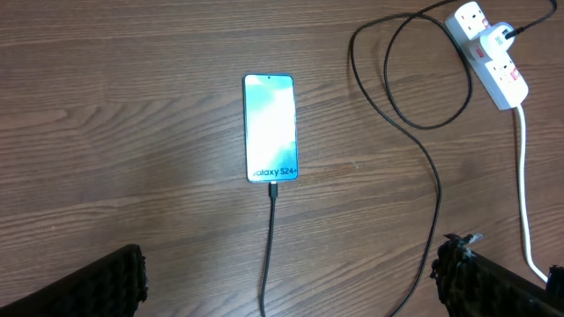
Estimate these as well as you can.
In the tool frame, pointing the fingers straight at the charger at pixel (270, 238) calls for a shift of 1.8 cm to the left and 21.6 cm down.
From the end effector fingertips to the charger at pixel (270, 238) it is 33.5 cm.
